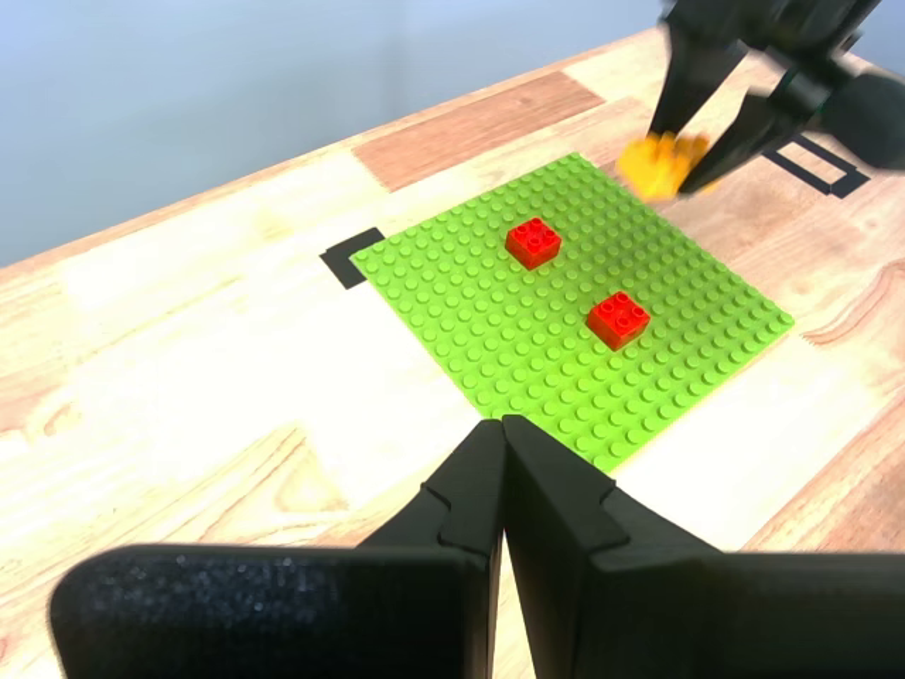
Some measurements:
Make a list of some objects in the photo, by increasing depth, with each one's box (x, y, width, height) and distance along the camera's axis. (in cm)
red toy brick: [588, 291, 62, 60], 40.0 cm
green building baseplate: [354, 154, 439, 317], 40.8 cm
red toy brick: [506, 218, 55, 52], 44.7 cm

